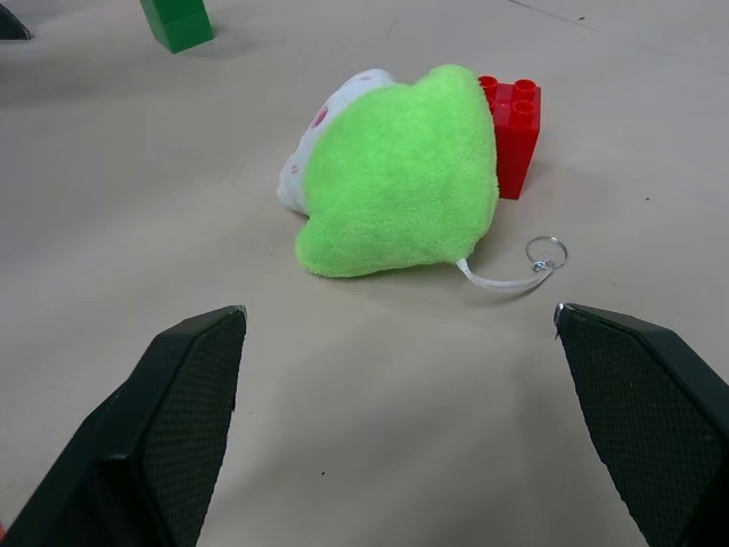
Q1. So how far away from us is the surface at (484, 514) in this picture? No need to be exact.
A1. ~10 centimeters.

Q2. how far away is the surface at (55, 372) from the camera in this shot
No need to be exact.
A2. ~15 centimeters.

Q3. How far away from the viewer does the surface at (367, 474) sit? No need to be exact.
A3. ~12 centimeters.

